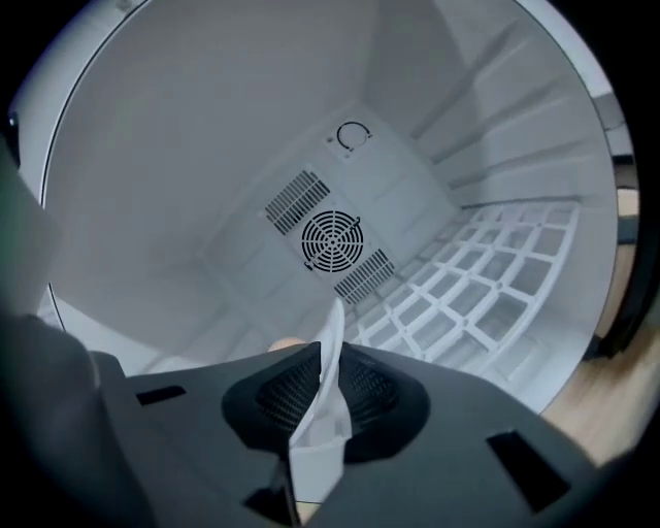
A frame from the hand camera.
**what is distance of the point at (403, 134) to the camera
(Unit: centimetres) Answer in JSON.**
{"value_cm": 16.0}

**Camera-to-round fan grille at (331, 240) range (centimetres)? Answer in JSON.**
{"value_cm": 20.4}

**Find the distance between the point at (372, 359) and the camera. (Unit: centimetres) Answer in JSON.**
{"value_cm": 7.5}

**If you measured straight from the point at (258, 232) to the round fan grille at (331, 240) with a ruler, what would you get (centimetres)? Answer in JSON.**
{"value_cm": 10.4}

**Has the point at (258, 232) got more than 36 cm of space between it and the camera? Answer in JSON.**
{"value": false}

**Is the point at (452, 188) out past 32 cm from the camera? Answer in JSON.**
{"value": false}

